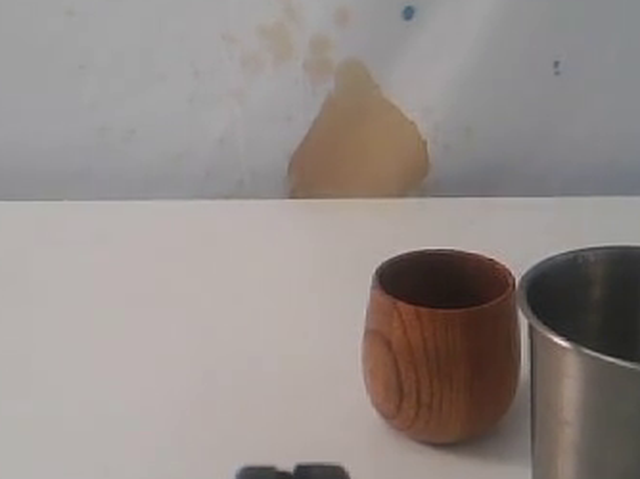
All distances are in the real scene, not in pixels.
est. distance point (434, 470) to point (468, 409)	0.033m
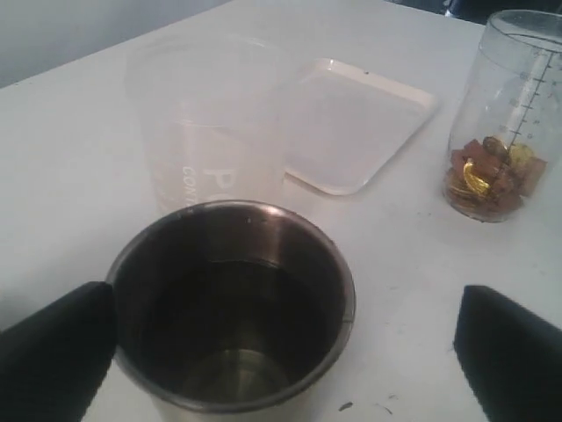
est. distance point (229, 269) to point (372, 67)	0.474m
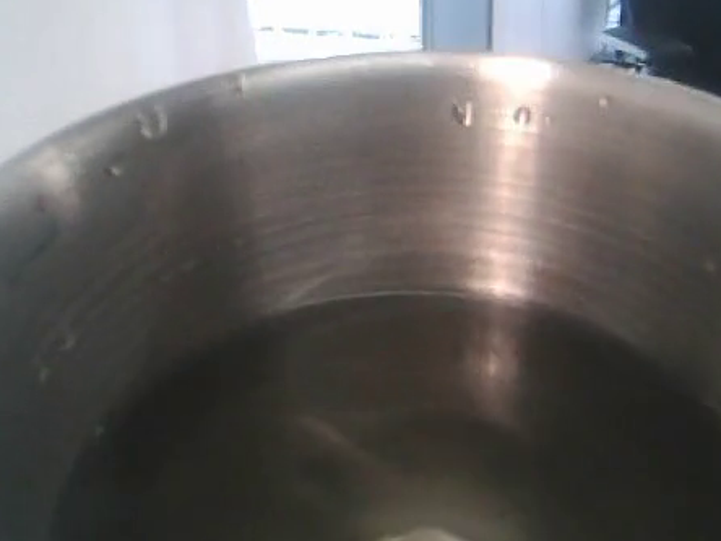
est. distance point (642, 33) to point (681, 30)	0.130m
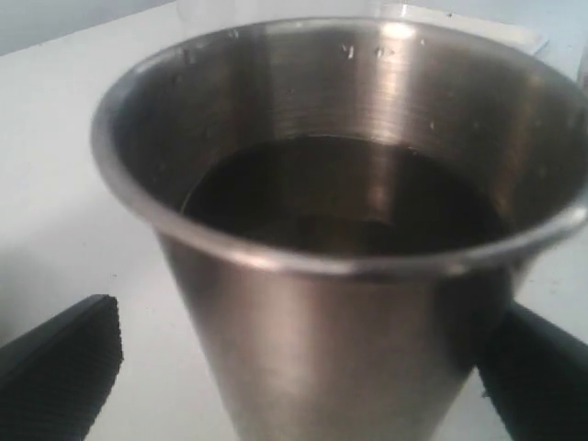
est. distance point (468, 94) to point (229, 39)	0.059m
